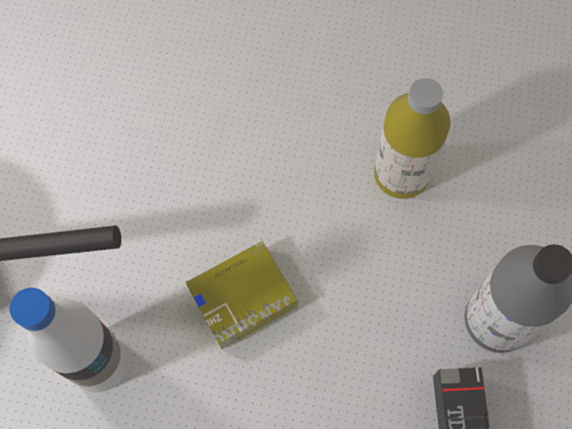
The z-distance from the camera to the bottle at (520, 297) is 0.69 meters.
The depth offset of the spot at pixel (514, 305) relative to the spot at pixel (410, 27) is -0.27 meters.
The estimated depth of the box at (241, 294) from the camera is 0.82 meters.
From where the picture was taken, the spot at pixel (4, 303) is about 0.85 meters away.
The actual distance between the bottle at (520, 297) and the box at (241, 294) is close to 0.28 meters.
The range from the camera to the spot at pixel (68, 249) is 0.75 meters.
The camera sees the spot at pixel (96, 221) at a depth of 0.88 meters.
